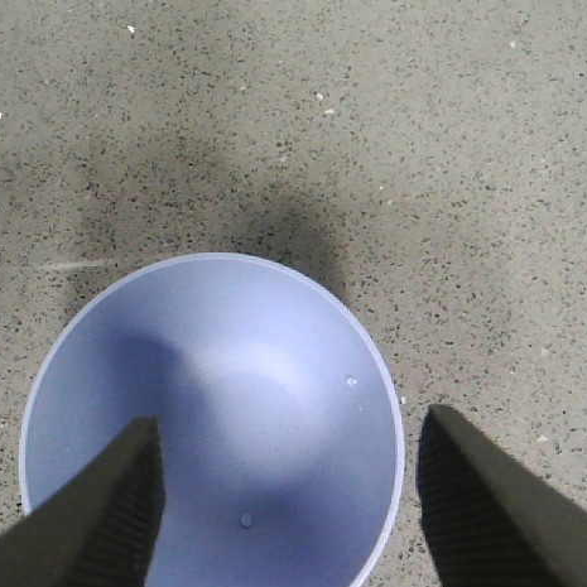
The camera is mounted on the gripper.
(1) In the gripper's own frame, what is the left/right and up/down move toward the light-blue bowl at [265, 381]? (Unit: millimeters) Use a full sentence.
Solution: The gripper should go 12 millimeters to the left and 75 millimeters down.
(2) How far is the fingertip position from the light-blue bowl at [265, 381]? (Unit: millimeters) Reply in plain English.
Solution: Straight-line range from the fingertips to the light-blue bowl at [265, 381]: 181 millimeters.
